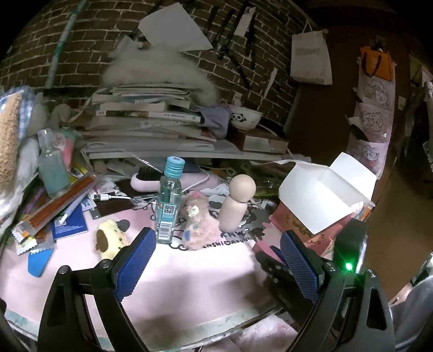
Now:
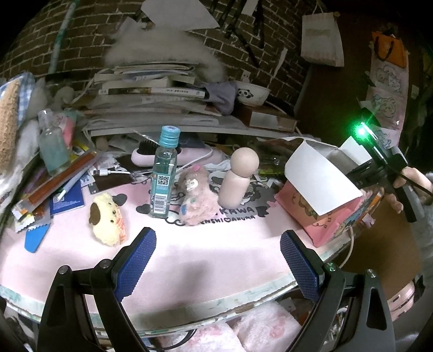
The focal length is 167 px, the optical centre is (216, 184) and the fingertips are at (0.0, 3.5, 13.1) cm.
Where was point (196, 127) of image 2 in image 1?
[193, 153]
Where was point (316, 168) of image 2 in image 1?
[308, 189]
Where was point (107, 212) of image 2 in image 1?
[114, 239]
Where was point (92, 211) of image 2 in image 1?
[99, 238]
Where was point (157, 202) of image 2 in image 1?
[162, 229]
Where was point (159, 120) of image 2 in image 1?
[157, 146]
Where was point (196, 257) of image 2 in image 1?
[200, 279]
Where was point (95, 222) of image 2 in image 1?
[103, 249]
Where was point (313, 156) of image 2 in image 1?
[305, 178]
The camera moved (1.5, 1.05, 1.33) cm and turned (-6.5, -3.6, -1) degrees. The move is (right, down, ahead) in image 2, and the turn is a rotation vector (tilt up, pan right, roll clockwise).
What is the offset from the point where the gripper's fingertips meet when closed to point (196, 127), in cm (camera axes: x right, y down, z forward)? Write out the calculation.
Same point in image 1: (193, 153)
Lens distortion: small
Without the rotation = (193, 153) rotated by (6.5, 3.6, 1) degrees = (204, 133)
Parallax in x = 204 - 196 = 8 px, too small to triangulate
Depth ≈ 33.5 cm
Right of the camera ≈ -4.2 cm
Down from the camera ≈ -12.0 cm
From the fingertips = (right, down, depth) - fingertips = (-4.2, -12.0, 33.5) - (0.0, 3.5, 13.1) = (-4.2, -15.5, 20.4) cm
If I closed now, would that point be between the fingertips? no
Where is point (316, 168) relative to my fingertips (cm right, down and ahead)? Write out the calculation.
Same point in image 1: (308, 189)
Lens distortion: too large to triangulate
Depth ≈ 22.4 cm
Right of the camera ≈ 15.5 cm
Down from the camera ≈ -2.5 cm
From the fingertips = (right, down, depth) - fingertips = (15.5, -2.5, 22.4) - (0.0, 3.5, 13.1) = (15.5, -6.0, 9.3) cm
If I closed now, would that point be between the fingertips? no
